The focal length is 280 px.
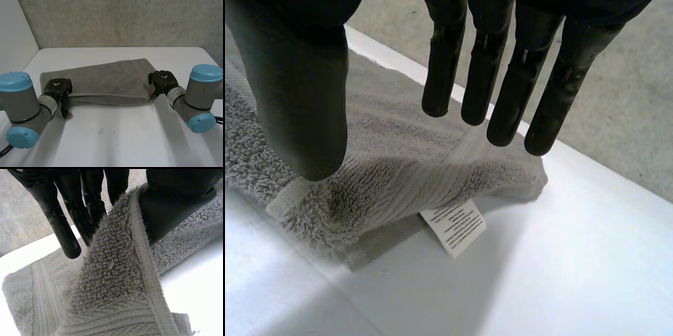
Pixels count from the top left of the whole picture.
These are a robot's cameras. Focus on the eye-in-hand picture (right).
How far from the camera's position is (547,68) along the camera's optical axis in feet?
1.812

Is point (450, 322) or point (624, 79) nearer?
point (450, 322)

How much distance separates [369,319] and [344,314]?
1.0 cm

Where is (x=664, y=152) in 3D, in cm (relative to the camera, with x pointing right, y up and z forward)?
(39.7, 2.3, 49.6)

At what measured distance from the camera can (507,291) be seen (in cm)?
16.2

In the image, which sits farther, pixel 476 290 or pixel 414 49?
pixel 414 49

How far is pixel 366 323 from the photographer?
11.5 centimetres

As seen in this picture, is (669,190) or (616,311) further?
(669,190)

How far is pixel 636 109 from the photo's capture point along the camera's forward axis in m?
0.501

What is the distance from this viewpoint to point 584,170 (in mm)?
467

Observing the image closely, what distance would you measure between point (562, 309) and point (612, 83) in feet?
1.578

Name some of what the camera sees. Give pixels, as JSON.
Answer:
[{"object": "towel", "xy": [400, 161]}, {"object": "white label", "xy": [454, 225]}]

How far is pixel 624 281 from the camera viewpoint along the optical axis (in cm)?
21.5

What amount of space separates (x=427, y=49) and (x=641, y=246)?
1.924 ft

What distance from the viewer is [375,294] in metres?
0.128

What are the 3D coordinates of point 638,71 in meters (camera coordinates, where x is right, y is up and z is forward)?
(0.340, 0.169, 0.486)

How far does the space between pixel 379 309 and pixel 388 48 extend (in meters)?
0.691

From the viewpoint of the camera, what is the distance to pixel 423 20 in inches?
25.78
